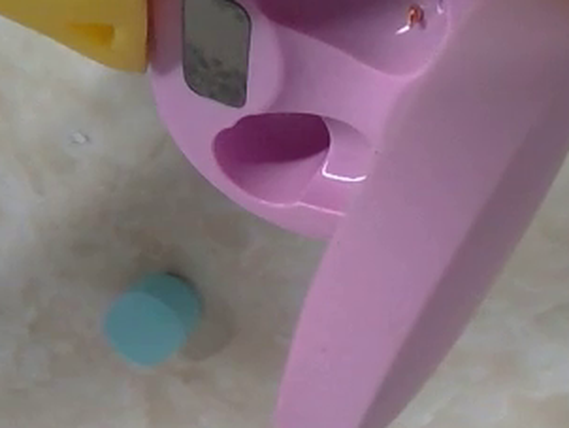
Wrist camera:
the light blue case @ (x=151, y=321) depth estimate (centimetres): 39.2
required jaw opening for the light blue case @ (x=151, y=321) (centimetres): 4.1
